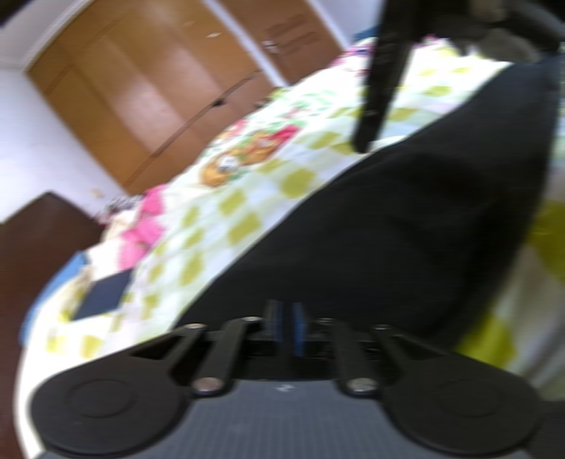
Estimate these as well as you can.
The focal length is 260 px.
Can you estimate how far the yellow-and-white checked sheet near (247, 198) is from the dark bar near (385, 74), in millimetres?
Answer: It's about 371 mm.
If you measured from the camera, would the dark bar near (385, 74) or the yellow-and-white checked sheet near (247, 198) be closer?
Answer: That would be the dark bar.
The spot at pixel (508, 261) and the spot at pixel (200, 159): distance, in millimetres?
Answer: The distance is about 1152 mm.
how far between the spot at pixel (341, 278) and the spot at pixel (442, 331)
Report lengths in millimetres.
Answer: About 93 mm, straight-line.
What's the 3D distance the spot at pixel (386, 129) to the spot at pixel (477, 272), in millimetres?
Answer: Estimated: 300 mm.
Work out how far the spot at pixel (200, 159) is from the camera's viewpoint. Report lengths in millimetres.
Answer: Roughly 1078 mm from the viewpoint.
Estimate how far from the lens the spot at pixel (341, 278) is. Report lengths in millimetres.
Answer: Estimated at 210 mm.
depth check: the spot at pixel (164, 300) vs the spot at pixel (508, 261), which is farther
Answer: Probably the spot at pixel (164, 300).
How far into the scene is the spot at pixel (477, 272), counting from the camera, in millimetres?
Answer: About 143 mm.
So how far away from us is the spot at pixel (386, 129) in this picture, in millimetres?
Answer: Estimated at 364 mm.
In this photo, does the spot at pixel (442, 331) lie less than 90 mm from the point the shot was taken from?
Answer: No
